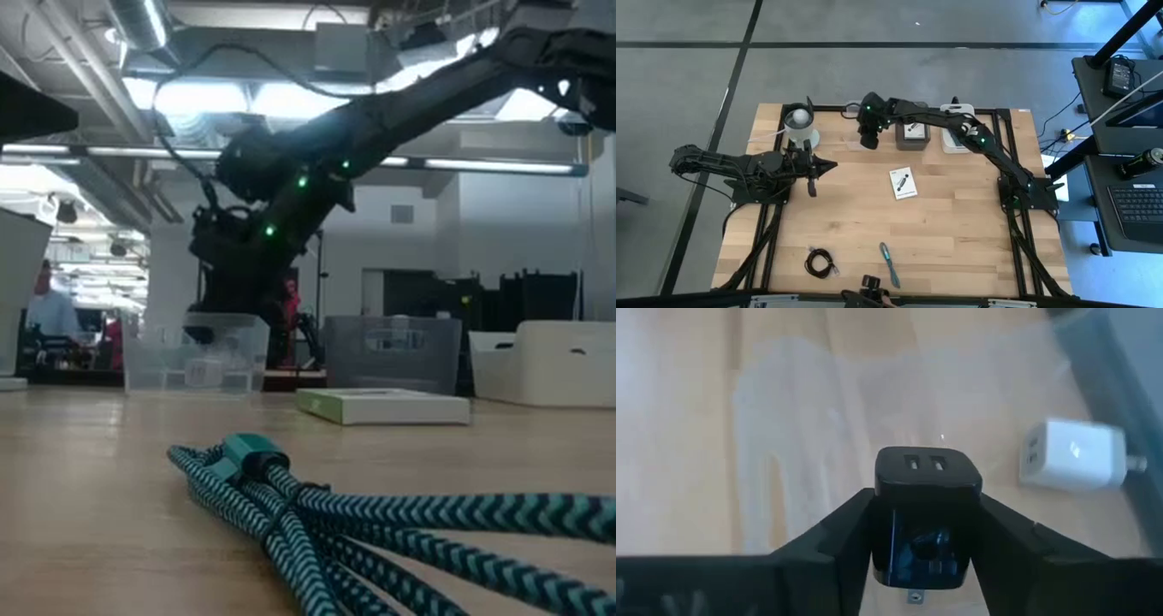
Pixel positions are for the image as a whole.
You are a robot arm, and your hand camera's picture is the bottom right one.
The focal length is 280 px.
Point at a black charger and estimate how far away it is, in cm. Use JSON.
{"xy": [927, 514], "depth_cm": 8.4}
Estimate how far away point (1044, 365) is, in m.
0.193
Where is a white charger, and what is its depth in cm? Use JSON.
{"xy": [1078, 455], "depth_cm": 13.8}
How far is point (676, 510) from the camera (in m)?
0.174
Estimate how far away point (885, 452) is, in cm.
9.8
